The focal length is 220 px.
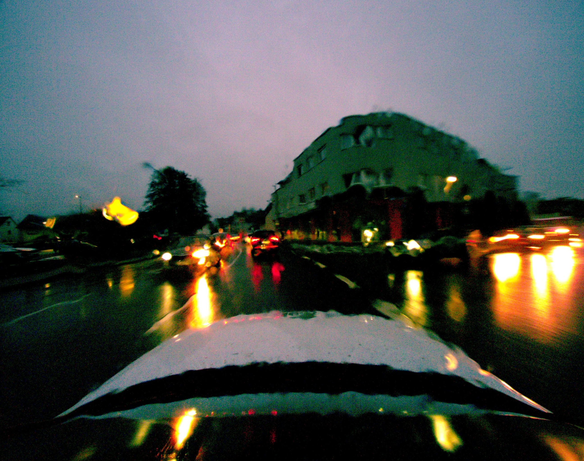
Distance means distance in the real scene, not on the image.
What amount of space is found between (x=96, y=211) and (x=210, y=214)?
89.3ft

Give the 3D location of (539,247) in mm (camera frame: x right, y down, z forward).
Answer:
(16248, 1182, 14587)

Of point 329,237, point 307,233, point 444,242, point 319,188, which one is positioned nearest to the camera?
point 444,242

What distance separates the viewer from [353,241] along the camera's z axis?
18.5 meters

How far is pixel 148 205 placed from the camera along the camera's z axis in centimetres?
4347

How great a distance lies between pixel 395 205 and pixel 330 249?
7.33m

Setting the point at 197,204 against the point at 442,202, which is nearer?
the point at 442,202

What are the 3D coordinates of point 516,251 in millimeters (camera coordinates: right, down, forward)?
(15459, 1545, 15353)

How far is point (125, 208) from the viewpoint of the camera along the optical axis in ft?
108

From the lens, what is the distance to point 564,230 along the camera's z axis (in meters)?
18.6

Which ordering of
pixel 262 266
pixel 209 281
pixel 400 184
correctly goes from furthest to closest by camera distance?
pixel 400 184, pixel 262 266, pixel 209 281

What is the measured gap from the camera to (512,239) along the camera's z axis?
613 inches

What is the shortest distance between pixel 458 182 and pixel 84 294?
30108mm

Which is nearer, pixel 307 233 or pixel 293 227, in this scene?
pixel 307 233

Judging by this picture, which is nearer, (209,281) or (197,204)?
(209,281)

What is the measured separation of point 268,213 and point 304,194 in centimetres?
2552

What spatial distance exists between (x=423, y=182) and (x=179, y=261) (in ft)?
66.9

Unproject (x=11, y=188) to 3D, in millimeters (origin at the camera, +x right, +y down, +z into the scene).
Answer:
(-19062, -2691, 14652)

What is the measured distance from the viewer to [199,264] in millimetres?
8662

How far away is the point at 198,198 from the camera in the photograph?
5163cm

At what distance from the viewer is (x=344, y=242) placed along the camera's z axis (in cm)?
1892

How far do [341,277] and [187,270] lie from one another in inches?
230

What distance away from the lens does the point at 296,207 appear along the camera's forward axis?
29333mm
